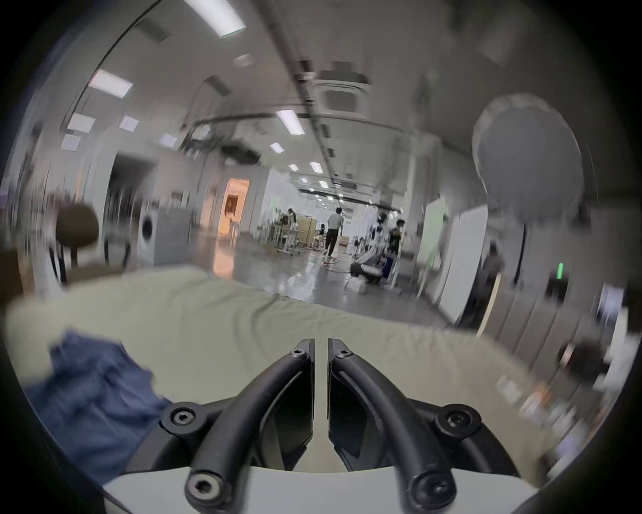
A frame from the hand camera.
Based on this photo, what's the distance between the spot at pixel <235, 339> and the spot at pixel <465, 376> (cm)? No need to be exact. Roughly 82 cm.
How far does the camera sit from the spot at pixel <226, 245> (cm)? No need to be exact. Roughly 480 cm.
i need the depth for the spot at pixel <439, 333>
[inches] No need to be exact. Roughly 34 in.
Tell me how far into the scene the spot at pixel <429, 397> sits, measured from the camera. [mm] Roughly 395 mm.
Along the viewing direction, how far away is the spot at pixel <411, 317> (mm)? Roughly 2443 mm.
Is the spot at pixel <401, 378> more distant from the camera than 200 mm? Yep.
